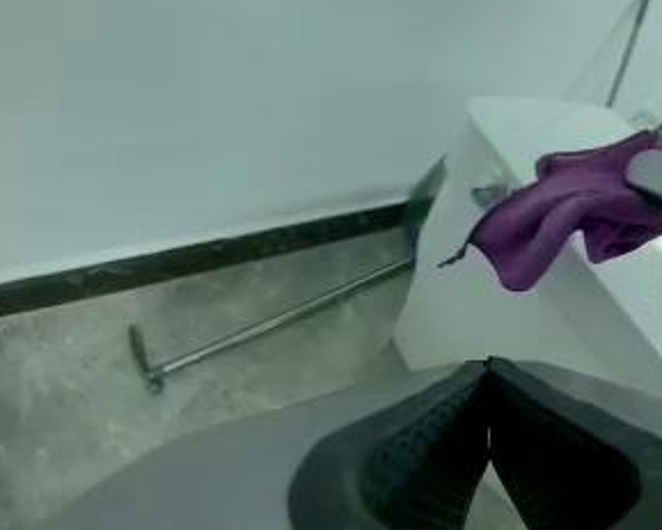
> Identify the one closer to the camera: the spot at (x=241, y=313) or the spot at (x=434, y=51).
spot at (x=434, y=51)
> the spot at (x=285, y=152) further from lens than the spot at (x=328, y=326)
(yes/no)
no
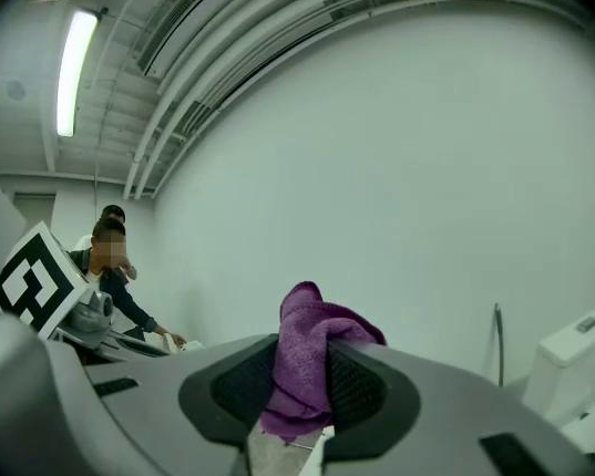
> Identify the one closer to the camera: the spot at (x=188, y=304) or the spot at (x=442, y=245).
spot at (x=442, y=245)
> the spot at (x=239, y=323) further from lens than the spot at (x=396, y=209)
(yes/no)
yes
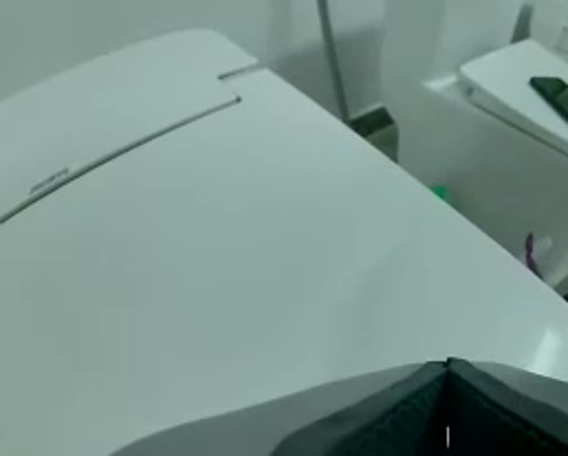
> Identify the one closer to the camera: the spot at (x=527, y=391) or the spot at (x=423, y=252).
spot at (x=527, y=391)
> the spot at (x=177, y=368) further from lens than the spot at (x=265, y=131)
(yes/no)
no
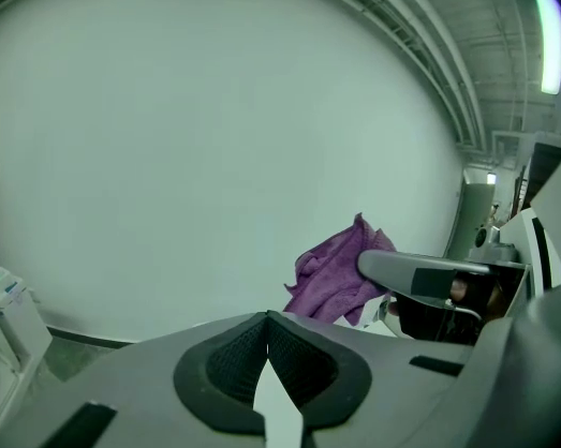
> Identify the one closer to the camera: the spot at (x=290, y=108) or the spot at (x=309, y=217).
spot at (x=290, y=108)
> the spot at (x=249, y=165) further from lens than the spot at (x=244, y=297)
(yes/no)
no
